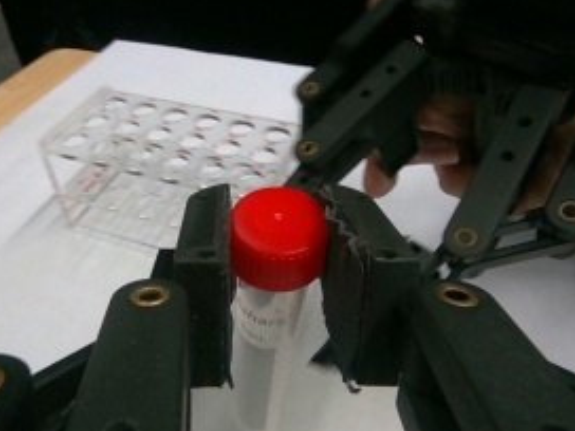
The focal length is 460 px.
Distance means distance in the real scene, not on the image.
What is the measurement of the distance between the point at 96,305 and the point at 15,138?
220mm

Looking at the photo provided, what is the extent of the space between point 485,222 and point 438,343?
0.063m

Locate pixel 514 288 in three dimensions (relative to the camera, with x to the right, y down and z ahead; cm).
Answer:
(14.0, 4.5, 30.4)

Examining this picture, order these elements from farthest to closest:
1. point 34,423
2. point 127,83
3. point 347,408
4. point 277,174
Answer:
point 127,83 → point 277,174 → point 347,408 → point 34,423

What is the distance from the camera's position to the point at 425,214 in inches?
13.71

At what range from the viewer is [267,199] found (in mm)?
103

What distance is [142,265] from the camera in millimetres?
298

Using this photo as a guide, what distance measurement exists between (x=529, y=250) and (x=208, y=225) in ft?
0.270

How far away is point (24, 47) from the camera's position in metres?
1.319

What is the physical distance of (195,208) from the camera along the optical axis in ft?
0.297

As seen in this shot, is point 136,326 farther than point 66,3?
No

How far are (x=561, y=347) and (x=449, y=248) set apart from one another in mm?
202

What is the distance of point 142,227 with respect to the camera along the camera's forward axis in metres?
0.319

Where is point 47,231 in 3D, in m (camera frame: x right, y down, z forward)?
(-0.174, 0.012, 0.314)

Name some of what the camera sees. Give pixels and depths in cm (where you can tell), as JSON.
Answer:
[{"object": "clear tube rack", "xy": [170, 163]}, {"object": "red-capped test tube", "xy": [271, 273], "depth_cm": 9.1}]

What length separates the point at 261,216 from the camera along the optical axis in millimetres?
98

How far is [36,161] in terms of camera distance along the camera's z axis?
37.3 centimetres

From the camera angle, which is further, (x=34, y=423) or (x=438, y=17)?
(x=438, y=17)
